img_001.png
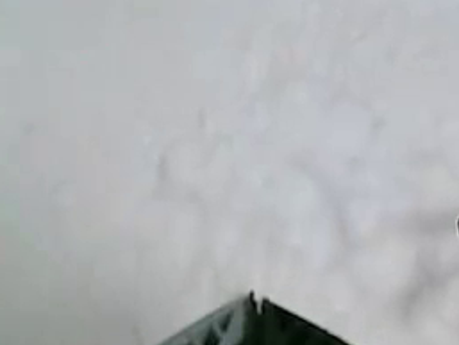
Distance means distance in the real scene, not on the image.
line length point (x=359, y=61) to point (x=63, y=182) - 9.1 cm
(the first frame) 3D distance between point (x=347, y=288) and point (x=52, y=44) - 12.1 cm
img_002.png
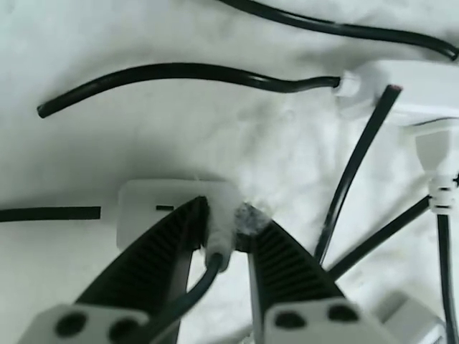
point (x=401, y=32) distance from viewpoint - 11.9 cm
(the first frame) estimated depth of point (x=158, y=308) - 21.0 cm
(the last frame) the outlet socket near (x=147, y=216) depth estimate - 12.8 cm
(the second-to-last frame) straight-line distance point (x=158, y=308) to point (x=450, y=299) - 7.4 cm
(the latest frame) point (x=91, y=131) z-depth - 11.8 cm
